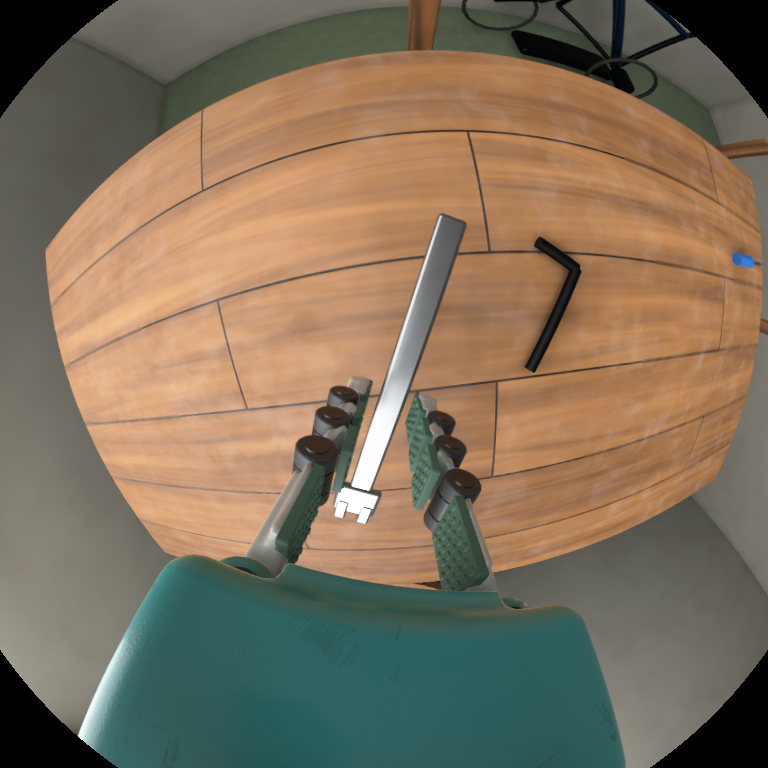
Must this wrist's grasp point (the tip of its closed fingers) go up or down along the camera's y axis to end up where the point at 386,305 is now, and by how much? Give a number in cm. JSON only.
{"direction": "up", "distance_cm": 8.5}

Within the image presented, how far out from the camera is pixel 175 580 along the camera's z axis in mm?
26

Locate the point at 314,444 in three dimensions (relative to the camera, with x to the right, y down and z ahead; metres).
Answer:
(-0.023, 0.020, 0.091)

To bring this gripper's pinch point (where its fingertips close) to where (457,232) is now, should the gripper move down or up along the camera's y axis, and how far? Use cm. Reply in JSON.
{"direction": "up", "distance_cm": 9.5}

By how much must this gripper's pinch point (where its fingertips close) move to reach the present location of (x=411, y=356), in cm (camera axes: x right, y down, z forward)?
(1.2, -3.3, 0.2)

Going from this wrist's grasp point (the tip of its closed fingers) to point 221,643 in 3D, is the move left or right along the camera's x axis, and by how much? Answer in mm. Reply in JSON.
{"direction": "left", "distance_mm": 23}

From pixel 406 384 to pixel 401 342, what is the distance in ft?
0.08

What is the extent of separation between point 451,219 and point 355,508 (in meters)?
0.20

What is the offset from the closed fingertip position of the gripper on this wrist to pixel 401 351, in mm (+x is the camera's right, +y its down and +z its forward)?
(7, -35, 2)

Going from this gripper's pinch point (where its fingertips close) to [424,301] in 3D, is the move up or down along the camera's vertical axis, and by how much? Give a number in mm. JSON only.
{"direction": "up", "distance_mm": 60}

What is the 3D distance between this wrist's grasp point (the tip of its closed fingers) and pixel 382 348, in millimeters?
112

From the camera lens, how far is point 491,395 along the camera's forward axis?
262mm

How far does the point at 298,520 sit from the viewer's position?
0.06 m

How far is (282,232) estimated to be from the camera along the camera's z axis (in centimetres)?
21.3

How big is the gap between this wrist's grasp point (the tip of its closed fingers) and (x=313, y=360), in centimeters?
13.3

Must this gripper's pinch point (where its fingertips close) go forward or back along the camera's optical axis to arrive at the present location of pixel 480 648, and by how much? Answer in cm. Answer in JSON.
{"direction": "back", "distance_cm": 12.1}

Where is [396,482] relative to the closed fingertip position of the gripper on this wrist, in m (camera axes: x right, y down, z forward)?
(0.012, 0.093, 0.156)

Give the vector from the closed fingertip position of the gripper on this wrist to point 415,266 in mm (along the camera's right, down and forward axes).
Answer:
(24, -117, 73)

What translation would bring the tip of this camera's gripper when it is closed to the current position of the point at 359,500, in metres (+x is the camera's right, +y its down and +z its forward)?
(-0.020, 0.065, 0.040)
